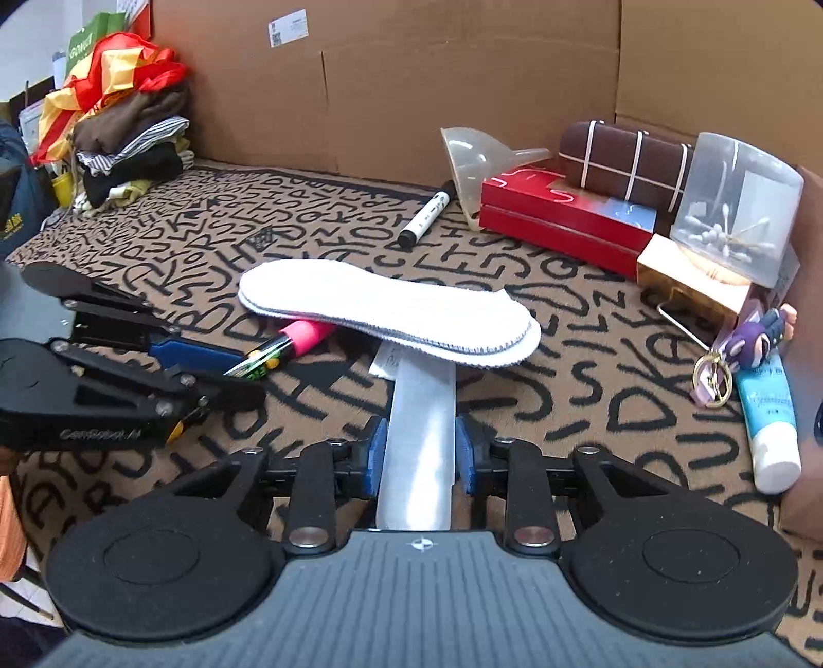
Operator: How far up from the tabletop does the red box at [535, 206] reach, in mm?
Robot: 49 millimeters
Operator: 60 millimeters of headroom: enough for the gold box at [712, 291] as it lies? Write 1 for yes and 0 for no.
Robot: 1
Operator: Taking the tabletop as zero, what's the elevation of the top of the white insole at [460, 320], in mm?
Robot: 31 millimeters
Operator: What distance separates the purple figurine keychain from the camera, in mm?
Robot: 162 millimeters
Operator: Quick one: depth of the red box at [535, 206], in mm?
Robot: 279 millimeters
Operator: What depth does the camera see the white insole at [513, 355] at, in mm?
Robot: 170 millimeters
